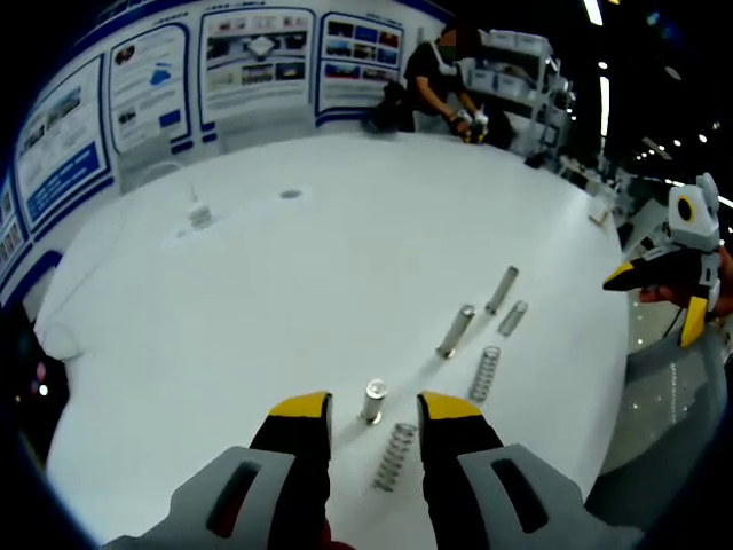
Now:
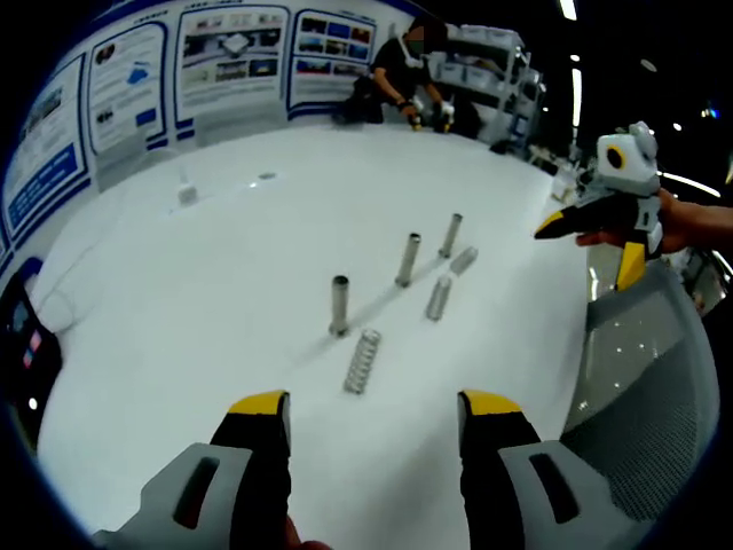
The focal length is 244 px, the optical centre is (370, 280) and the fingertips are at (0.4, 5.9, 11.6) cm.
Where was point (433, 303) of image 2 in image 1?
[479, 379]
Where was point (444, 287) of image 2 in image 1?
[492, 358]
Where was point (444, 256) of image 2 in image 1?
[491, 311]
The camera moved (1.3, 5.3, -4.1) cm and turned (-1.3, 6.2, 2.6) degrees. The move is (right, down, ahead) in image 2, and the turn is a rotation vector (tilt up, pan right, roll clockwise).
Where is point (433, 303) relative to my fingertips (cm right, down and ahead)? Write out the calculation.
In image 1: (479, 379)
Lens distortion: too large to triangulate
Depth ≈ 22.5 cm
Right of the camera ≈ 6.0 cm
Down from the camera ≈ 2.1 cm
Offset = (right, down, depth) - fingertips = (6.0, 2.1, 22.5) - (0.4, 5.9, 11.6) = (5.6, -3.8, 10.9) cm
Between the fingers? no
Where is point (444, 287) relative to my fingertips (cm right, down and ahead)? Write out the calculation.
In image 1: (492, 358)
Lens distortion: too large to triangulate
Depth ≈ 24.0 cm
Right of the camera ≈ 7.6 cm
Down from the camera ≈ 0.7 cm
Offset = (right, down, depth) - fingertips = (7.6, 0.7, 24.0) - (0.4, 5.9, 11.6) = (7.2, -5.2, 12.4) cm
Between the fingers? no
